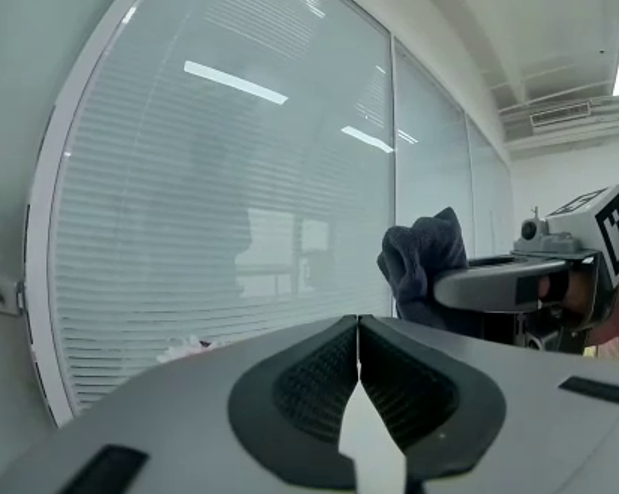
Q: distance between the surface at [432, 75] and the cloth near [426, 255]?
63.2 inches
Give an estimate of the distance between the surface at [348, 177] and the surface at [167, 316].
25.9 inches
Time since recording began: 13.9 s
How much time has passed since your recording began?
13.9 seconds have passed since the recording began.
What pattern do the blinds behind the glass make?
Thin horizontal stripes
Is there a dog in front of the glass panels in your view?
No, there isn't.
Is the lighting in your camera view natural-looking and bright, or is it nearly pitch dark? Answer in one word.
Bright
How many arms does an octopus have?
An octopus has eight arms.
